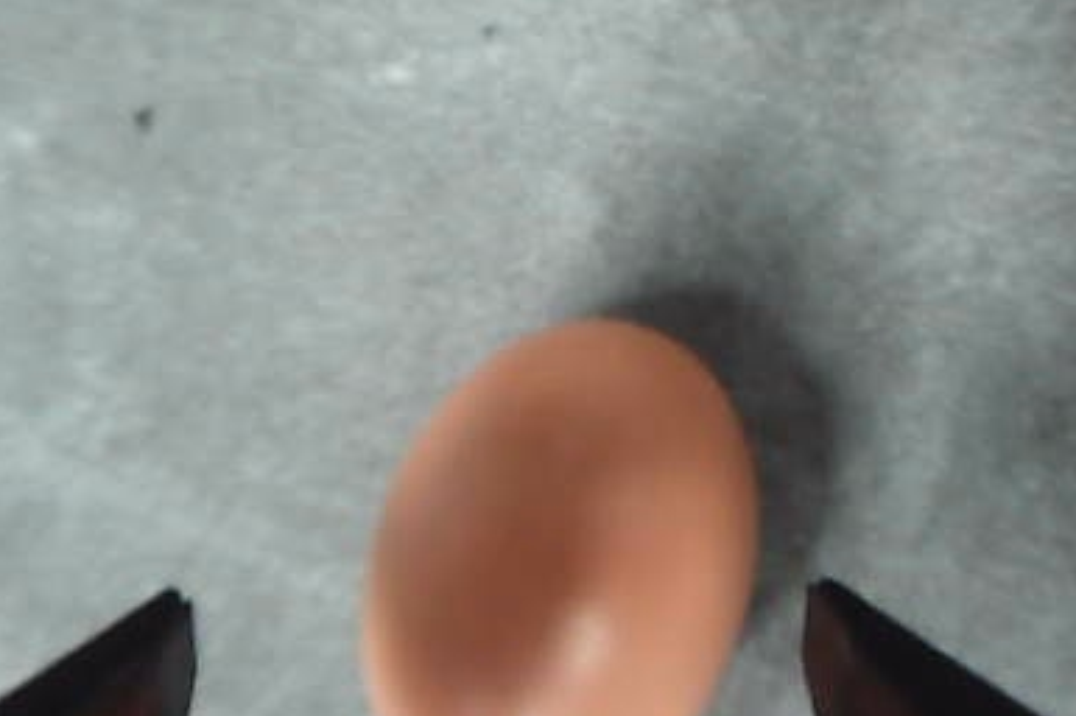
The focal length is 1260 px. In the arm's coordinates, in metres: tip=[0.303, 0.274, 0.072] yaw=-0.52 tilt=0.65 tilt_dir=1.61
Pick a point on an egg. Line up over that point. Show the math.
Egg: at (560, 580)
Going straight down, the gripper lands at: (543, 619)
Error right in the picture ~ 0.002 m
Error up in the picture ~ 0.005 m
Picture right, in the arm's axes = (cos(yaw), sin(yaw)) = (cos(-0.52), sin(-0.52)) = (0.868, -0.497)
Picture up, in the arm's axes = (-sin(yaw), cos(yaw)) = (0.497, 0.868)
Move = error right * picture right + error up * picture up = 0.002 * (0.868, -0.497) + 0.005 * (0.497, 0.868) = (0.004, 0.003) m
Goal = tip + move = (0.303, 0.274) + (0.004, 0.003) = (0.307, 0.277) m
Length of the move = sqrt(0.004**2 + 0.003**2) = 0.005 m
Lined up before moving (within 0.02 m)? 0.005 < 0.02, so yes
